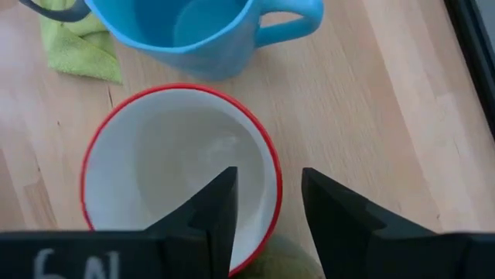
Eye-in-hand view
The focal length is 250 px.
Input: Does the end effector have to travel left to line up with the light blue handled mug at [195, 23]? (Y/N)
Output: Y
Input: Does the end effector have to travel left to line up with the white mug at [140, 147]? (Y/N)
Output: Y
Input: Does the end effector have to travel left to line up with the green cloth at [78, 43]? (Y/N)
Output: Y
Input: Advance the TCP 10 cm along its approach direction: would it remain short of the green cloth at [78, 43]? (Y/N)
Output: Y
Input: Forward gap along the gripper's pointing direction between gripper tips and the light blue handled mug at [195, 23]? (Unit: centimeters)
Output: about 12.1 cm
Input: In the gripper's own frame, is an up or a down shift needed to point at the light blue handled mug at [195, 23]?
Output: up
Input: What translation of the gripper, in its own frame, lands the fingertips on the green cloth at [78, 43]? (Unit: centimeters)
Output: left by 23.8 cm / up by 5.8 cm / forward by 26.3 cm
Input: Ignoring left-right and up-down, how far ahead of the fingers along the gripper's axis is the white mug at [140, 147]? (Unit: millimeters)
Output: about 16 mm
